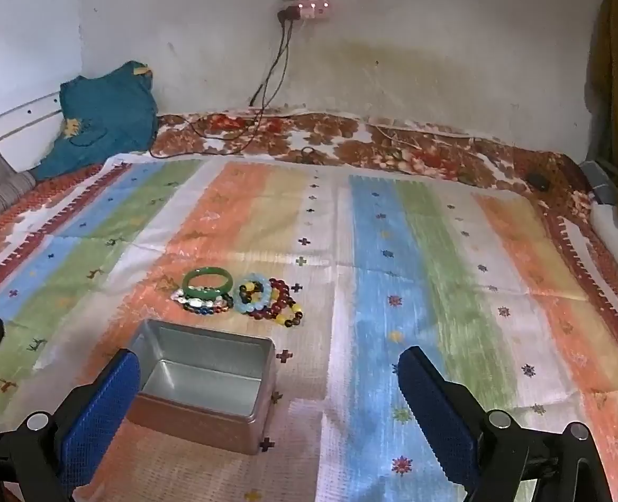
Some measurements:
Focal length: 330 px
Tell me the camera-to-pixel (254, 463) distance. 24.4 centimetres
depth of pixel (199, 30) 93.4 centimetres
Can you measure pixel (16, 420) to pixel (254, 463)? 27.3 centimetres
